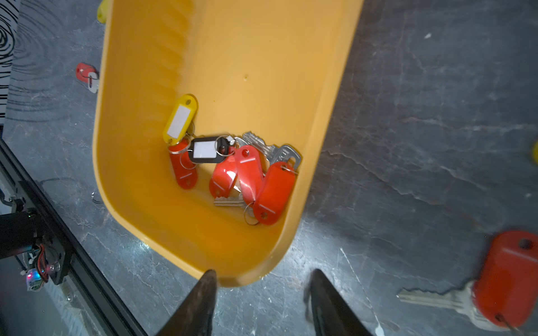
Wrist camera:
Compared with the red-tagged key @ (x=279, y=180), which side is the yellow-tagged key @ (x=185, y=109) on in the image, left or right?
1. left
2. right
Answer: 1
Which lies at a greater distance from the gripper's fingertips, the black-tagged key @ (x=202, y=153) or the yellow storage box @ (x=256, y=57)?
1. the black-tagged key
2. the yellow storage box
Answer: 2
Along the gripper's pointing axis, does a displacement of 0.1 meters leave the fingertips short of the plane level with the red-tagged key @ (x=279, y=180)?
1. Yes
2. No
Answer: 2
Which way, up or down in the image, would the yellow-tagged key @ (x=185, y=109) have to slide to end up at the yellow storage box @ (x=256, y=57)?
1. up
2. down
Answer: 1
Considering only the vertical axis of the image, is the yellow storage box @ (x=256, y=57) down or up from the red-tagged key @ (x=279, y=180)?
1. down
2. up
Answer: 2
